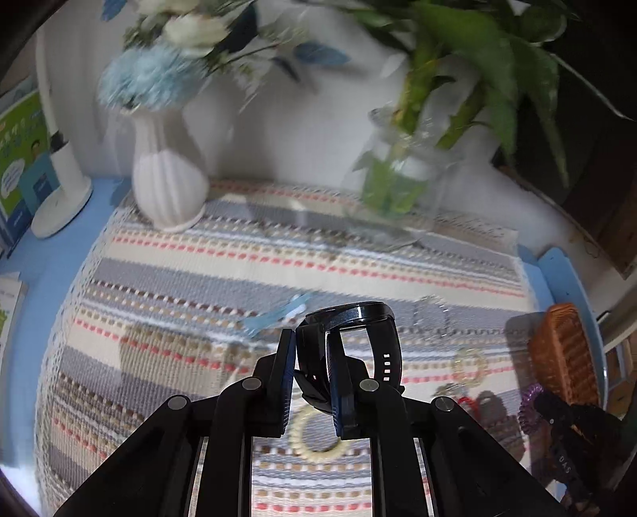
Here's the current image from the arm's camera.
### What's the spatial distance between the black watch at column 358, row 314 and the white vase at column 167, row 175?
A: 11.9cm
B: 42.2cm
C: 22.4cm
C

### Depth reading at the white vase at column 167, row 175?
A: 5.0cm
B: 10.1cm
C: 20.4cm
C

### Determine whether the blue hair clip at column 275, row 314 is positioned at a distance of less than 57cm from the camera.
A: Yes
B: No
A

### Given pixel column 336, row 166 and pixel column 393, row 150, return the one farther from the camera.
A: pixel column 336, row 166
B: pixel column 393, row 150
A

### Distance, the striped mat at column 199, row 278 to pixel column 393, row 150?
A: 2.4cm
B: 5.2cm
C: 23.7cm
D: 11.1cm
C

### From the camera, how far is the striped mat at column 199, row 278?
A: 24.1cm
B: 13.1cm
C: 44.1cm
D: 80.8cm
A

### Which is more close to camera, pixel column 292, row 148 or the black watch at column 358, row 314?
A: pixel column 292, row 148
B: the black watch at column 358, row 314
B

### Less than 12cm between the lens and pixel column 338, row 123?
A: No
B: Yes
A

